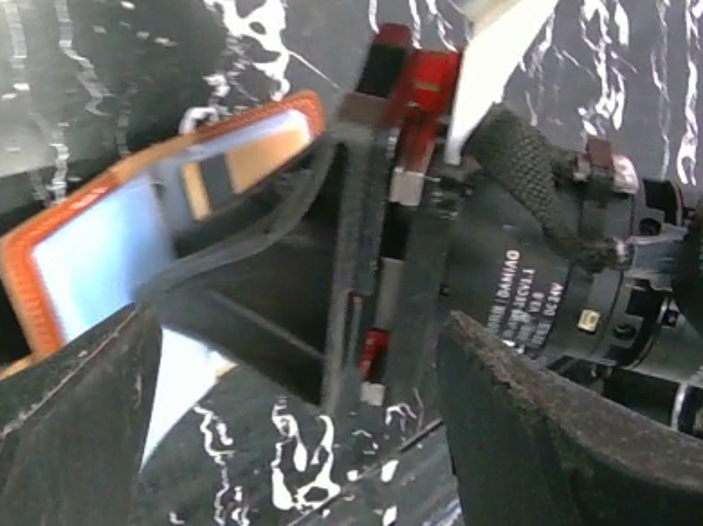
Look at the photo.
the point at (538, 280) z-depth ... 19 cm
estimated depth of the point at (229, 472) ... 32 cm
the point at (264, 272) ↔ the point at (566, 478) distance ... 15 cm
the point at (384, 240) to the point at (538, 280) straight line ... 4 cm
